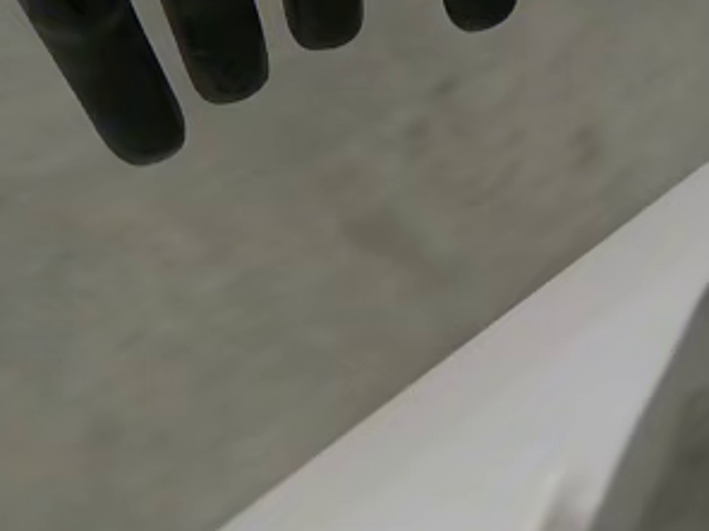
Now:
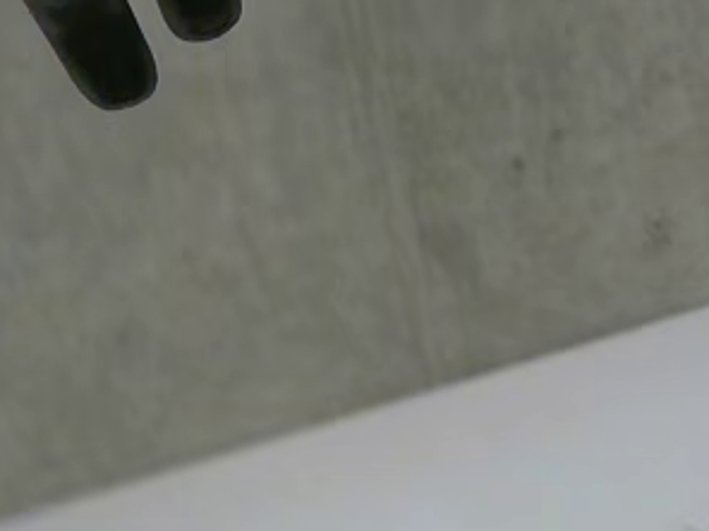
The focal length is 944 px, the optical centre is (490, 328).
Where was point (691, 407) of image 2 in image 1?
[659, 305]
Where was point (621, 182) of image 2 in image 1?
[530, 108]
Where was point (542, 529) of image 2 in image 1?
[529, 483]
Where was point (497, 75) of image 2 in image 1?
[363, 52]
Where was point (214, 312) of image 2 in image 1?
[178, 383]
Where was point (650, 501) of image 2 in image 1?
[627, 416]
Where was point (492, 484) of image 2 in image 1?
[479, 453]
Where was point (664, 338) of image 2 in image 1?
[628, 243]
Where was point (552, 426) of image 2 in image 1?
[531, 374]
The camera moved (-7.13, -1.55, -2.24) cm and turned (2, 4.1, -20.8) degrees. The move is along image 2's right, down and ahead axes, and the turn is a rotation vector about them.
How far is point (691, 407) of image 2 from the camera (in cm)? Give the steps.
In image 1: (659, 305)
Lens distortion: small
Corrected for the turn = (659, 305) rotated by (-2, -4.1, 20.8) degrees = (583, 386)
Shift in x = 583 - 691 = -108 px
Pixels from centre = 583 - 490 = 93 px
Depth = (focal length * move right - pixels from centre * move ahead) / shift = (944 * (-7.13) - 93 * (-2.24)) / (-108) = (-6730.72 - (-208.32)) / (-108) = -6522.4 / (-108) = 60.4 cm
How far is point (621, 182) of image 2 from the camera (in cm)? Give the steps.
In image 1: (530, 108)
Lens distortion: small
Corrected for the turn = (530, 108) rotated by (-2, -4.1, 20.8) degrees = (533, 159)
Shift in x = 533 - 621 = -88 px
Pixels from centre = 533 - 490 = 43 px
Depth = (focal length * move right - pixels from centre * move ahead) / shift = (944 * (-7.13) - 43 * (-2.24)) / (-88) = (-6730.72 - (-96.32)) / (-88) = -6634.4 / (-88) = 75.4 cm
